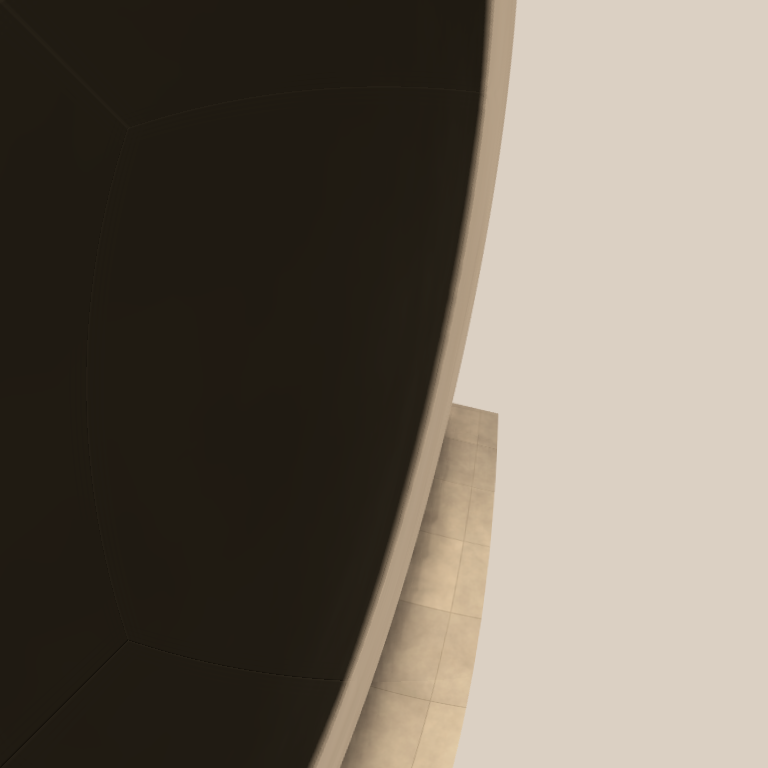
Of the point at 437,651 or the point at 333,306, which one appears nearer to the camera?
the point at 333,306

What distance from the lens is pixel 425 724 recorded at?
103.3 centimetres

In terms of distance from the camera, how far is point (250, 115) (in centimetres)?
6.2

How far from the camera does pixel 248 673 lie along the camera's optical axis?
0.124 metres

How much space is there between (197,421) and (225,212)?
0.147ft

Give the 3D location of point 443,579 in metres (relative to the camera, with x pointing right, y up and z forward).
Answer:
(0.291, -0.956, 1.671)

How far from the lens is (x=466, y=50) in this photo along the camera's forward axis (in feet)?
0.982

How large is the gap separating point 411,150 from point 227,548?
0.712 ft

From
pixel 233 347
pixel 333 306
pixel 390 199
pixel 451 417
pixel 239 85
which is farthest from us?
pixel 451 417

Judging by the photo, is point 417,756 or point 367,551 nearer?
point 367,551

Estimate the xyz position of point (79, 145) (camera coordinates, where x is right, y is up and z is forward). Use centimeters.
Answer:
(-4.0, 3.1, 3.1)

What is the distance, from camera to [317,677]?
11.29 inches

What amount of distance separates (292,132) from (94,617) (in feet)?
0.383

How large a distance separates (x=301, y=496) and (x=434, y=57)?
0.276m

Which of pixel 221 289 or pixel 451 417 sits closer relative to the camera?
pixel 221 289

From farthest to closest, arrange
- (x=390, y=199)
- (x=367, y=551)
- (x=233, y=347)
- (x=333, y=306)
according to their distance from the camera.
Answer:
(x=367, y=551) → (x=390, y=199) → (x=333, y=306) → (x=233, y=347)

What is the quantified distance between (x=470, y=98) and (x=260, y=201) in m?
0.513

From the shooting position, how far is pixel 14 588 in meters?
0.031

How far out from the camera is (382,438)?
1.067ft

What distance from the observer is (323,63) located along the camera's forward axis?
0.258 feet

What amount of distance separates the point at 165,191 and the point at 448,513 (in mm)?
2194

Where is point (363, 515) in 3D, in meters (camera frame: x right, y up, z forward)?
(-0.018, -0.117, 0.322)

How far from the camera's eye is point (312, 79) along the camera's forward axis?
0.254 feet
